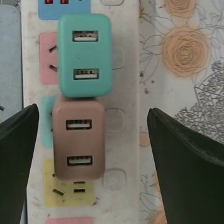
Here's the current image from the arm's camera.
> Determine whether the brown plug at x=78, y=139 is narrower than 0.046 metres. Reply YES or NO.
YES
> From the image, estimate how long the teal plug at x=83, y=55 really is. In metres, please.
I'd say 0.040 metres.
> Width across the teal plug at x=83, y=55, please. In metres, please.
Something like 0.025 metres.
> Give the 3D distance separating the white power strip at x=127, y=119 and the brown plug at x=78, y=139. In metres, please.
My estimate is 0.057 metres.
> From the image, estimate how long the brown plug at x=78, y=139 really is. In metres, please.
Probably 0.041 metres.
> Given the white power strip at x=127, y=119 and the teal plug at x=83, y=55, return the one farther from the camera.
The more distant is the white power strip.
